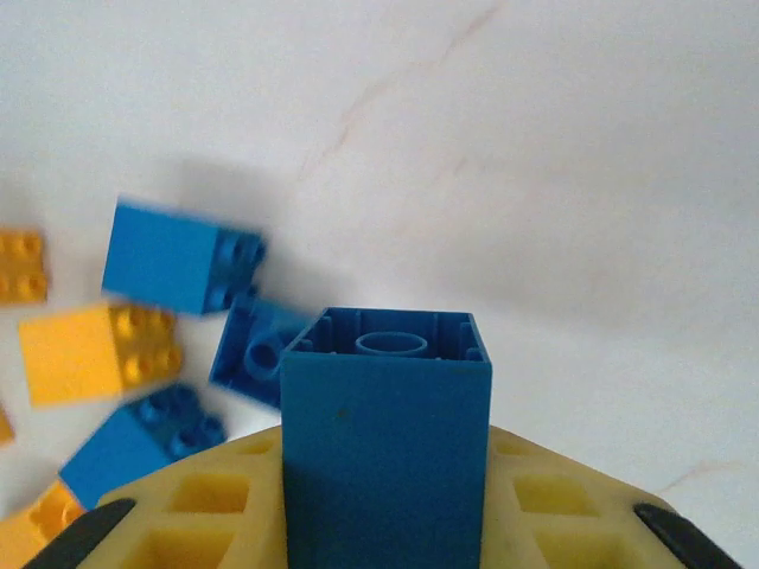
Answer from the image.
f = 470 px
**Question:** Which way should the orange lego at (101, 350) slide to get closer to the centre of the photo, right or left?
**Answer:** right

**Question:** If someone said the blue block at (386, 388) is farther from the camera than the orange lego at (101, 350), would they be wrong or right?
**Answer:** wrong

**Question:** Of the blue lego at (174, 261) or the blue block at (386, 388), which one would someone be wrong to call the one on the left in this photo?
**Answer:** the blue block

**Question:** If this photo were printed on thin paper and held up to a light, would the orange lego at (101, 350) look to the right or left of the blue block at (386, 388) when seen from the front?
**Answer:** left

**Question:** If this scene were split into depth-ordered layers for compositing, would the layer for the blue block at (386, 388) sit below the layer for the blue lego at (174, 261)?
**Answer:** no

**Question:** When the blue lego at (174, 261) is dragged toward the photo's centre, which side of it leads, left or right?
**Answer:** right

